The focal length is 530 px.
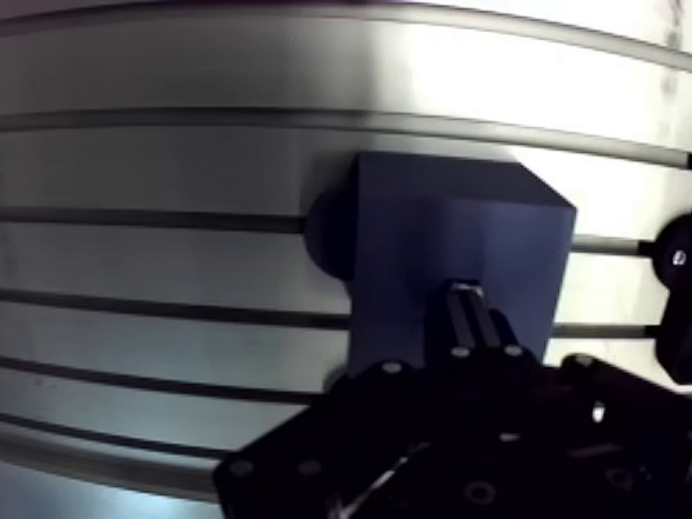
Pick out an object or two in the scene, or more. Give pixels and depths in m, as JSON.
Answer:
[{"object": "blue block", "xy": [408, 242], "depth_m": 0.173}]

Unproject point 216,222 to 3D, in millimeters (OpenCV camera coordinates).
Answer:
(-63, -18, 252)

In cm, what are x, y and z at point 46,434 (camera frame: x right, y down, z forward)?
(-20.8, 12.0, 31.0)

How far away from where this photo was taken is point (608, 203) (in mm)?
236

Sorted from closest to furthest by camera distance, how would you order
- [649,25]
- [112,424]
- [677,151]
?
[649,25]
[677,151]
[112,424]

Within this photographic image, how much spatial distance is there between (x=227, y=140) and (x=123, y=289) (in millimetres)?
99

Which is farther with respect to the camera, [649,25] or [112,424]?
[112,424]

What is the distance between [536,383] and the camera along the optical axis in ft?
0.38

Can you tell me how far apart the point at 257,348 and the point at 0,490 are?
0.26 meters

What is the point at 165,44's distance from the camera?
0.703 ft

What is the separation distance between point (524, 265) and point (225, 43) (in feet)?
0.51

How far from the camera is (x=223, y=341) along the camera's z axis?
0.895 ft

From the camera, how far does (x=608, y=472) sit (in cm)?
8.0

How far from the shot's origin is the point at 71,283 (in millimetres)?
262

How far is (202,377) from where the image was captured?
0.925 feet

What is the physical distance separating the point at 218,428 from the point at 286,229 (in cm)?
13.1

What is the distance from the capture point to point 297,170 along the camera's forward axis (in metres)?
0.24

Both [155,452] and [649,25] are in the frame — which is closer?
[649,25]
